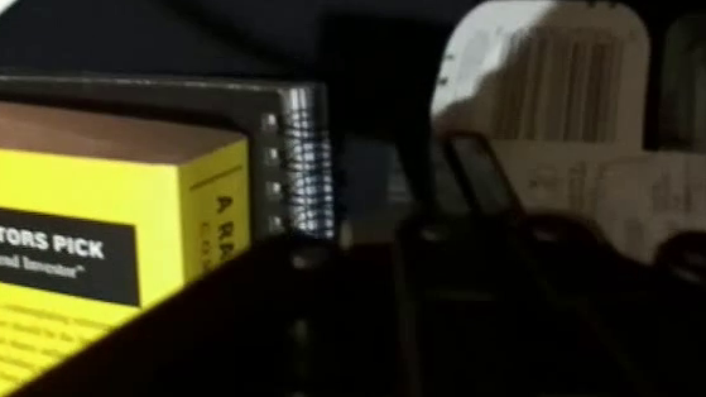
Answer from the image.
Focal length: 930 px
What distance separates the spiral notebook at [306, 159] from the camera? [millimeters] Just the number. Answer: 219
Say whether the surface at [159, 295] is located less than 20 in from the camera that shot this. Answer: Yes.
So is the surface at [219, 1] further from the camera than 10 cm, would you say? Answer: Yes.
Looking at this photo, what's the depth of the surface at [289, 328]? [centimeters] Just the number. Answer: 11.4
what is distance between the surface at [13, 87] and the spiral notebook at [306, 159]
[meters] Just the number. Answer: 0.090
